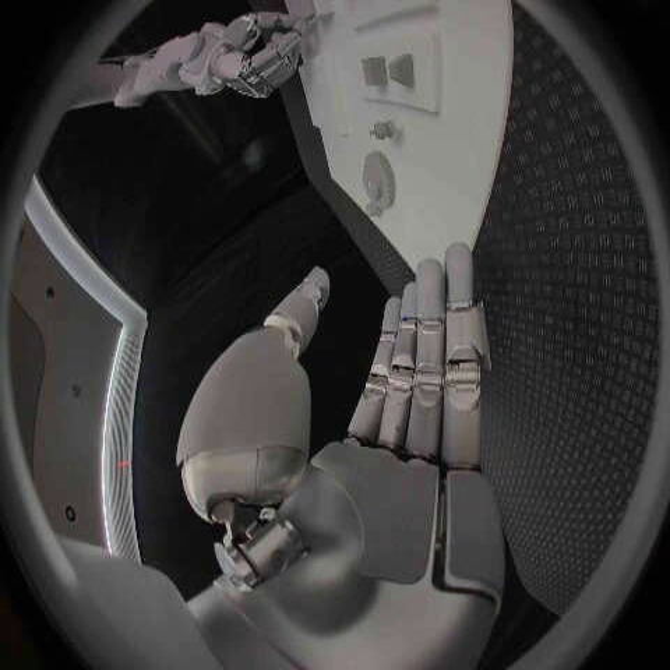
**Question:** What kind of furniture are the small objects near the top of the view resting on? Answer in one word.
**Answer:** Table

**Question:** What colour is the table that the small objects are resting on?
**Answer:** White or light grey

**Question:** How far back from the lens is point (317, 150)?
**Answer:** 15.1 inches

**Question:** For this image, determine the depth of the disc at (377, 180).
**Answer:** 7.5 inches

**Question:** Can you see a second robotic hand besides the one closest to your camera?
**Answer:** Yes, another robotic hand is visible at the upper left.

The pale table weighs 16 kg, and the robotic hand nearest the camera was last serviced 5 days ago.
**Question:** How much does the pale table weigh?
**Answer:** The pale table weighs 16 kg.

